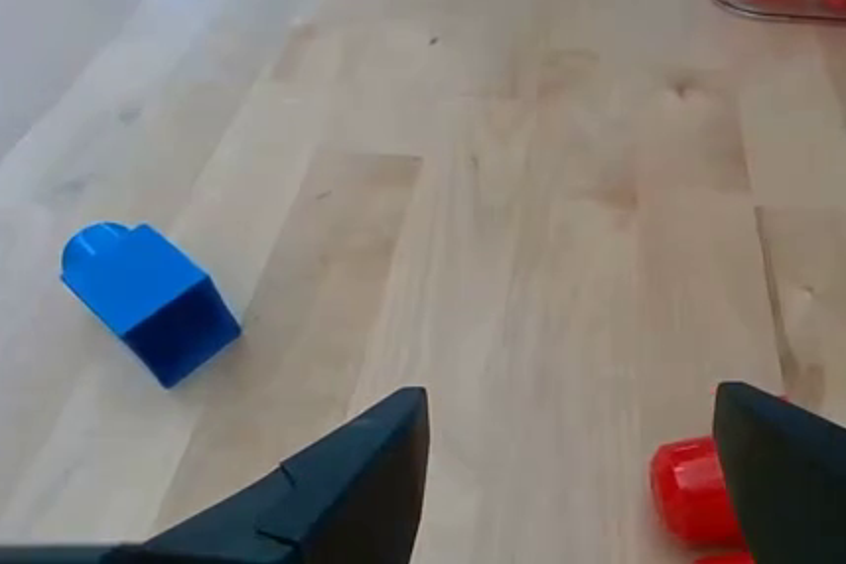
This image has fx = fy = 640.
Question for the scene: gripper goes 3 inches ahead in its facing direction — is the small blue single-stud block still beyond it?
[1] Yes [2] No
1
In order to align with the small blue single-stud block, should the arm translate left or right?
[1] right [2] left
2
